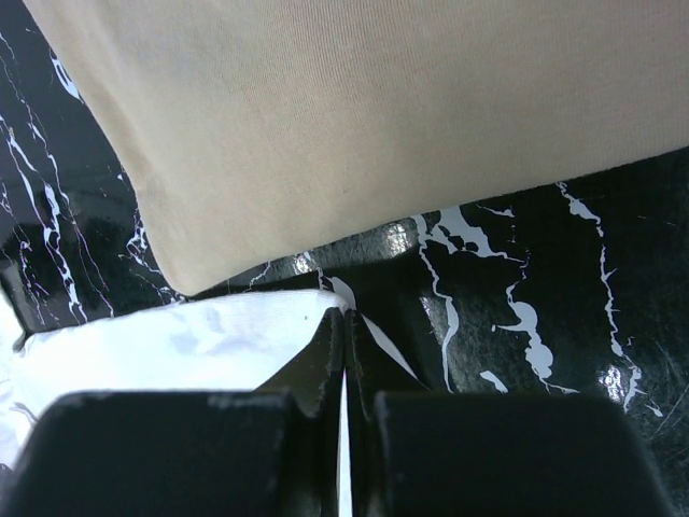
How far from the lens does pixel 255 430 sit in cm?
3.3

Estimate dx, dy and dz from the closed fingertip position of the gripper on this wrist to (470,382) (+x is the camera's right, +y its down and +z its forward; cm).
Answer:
(4.8, 2.6, 0.9)

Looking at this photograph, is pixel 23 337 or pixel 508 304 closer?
pixel 508 304

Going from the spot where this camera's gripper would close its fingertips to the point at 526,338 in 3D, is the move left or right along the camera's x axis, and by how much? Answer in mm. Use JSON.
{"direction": "right", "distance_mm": 62}

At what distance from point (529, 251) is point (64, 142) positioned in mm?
259

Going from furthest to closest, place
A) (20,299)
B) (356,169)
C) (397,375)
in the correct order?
(20,299), (356,169), (397,375)

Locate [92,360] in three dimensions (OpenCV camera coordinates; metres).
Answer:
(-0.191, 0.072, 0.311)

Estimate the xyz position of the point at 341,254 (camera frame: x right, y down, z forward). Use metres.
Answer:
(-0.003, -0.003, 0.169)

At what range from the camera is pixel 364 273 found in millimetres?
166

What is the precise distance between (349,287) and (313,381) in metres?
0.090

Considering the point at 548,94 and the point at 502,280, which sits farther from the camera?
the point at 502,280

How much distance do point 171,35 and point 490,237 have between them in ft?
0.400

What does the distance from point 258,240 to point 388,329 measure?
62 mm

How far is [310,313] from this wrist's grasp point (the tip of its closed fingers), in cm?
3.0

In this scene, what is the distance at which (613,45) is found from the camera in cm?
8.5

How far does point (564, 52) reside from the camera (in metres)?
0.088

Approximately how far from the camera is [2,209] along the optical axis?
0.318 metres

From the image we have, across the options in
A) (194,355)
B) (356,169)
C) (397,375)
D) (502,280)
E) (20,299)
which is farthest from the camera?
(20,299)

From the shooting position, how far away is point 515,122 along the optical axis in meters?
0.097

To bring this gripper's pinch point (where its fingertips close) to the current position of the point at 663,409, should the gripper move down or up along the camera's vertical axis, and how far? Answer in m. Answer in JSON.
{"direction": "down", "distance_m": 0.025}

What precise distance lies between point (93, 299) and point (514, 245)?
282 millimetres

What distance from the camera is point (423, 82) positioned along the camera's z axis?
98 millimetres

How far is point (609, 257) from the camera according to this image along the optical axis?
0.120m

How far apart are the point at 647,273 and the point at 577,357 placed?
3.4 centimetres

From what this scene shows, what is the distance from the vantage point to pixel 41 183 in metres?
0.275

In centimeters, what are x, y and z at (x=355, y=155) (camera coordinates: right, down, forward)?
(0.2, -2.9, 11.3)

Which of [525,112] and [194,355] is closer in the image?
[525,112]
